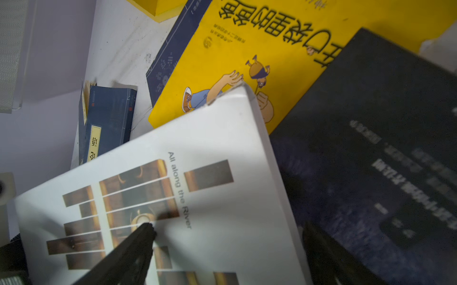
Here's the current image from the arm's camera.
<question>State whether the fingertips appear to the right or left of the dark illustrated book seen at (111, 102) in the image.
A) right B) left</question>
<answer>A</answer>
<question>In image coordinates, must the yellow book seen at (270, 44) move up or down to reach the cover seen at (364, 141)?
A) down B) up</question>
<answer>A</answer>
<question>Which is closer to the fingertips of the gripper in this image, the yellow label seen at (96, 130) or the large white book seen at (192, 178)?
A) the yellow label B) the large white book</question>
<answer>B</answer>
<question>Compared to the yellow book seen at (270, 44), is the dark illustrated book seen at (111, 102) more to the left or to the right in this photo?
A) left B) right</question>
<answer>A</answer>
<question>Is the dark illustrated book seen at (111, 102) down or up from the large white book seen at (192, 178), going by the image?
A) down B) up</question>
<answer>B</answer>
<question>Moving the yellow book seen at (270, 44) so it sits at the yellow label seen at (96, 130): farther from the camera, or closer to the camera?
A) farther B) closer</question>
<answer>A</answer>
